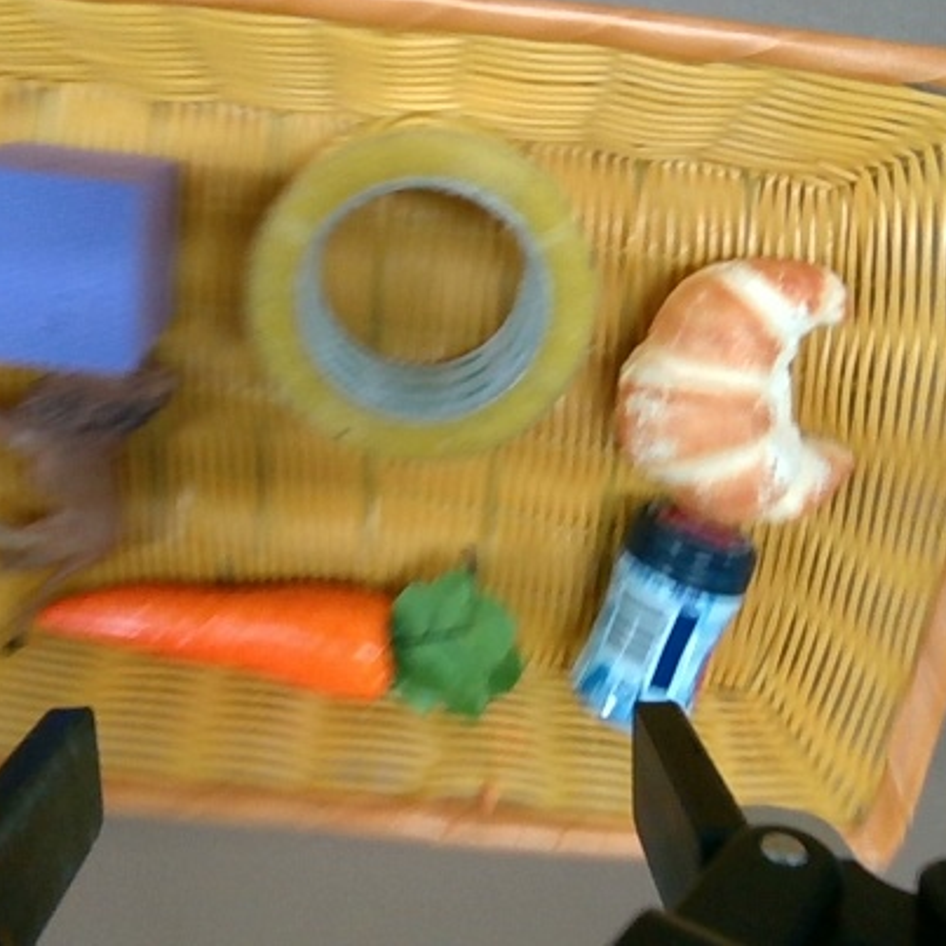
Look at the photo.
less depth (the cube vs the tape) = The cube
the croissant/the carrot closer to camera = The croissant
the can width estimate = 0.04m
